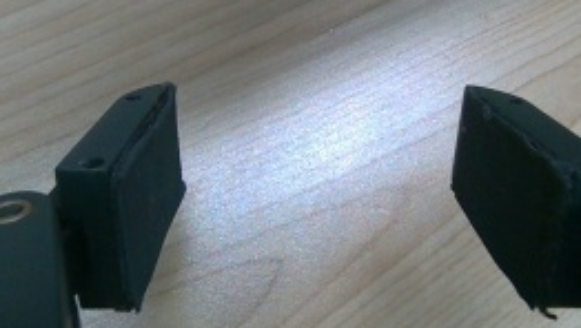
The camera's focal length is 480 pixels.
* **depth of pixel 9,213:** 6.9 cm
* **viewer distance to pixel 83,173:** 6.7 cm
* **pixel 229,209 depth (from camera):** 12.0 cm
